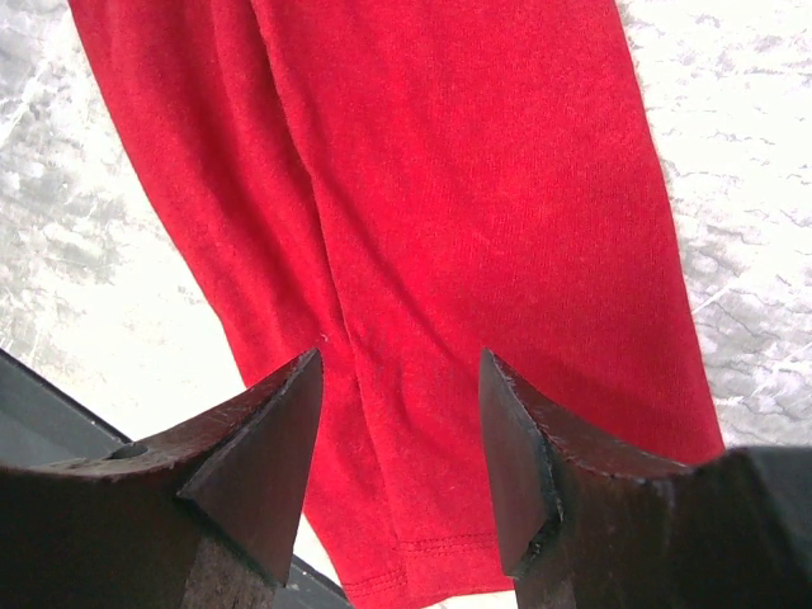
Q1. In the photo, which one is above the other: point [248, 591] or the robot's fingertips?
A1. The robot's fingertips

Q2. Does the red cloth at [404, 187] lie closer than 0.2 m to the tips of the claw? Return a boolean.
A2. True

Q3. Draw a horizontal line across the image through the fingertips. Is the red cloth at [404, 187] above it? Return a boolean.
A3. True

